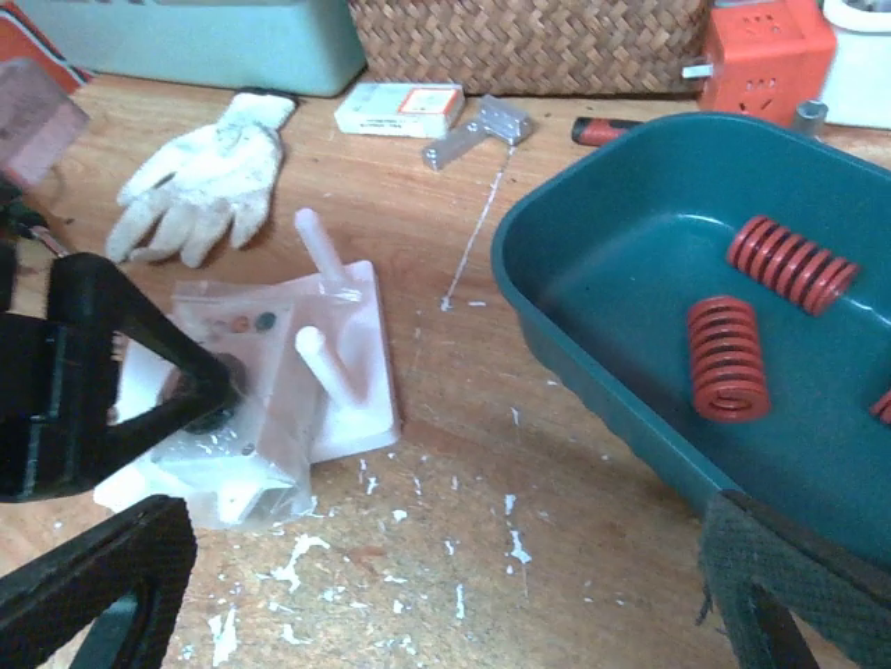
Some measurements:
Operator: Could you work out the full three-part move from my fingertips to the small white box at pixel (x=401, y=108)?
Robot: Left by 0.039 m, up by 0.038 m, forward by 0.388 m
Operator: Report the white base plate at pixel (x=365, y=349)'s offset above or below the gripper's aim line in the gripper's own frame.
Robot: Down by 0.069 m
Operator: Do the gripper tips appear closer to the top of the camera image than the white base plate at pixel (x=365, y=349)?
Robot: No
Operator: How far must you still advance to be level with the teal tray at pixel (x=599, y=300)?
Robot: Approx. 0.205 m
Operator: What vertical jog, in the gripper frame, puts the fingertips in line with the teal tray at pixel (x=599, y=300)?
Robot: Down by 0.046 m
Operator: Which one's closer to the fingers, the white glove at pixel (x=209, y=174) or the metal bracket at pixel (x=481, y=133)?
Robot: The metal bracket
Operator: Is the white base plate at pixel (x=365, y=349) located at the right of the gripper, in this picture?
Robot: No
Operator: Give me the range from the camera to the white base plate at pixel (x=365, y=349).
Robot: Approx. 0.295 m
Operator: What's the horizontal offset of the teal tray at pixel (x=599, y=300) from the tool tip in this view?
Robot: Right by 0.083 m
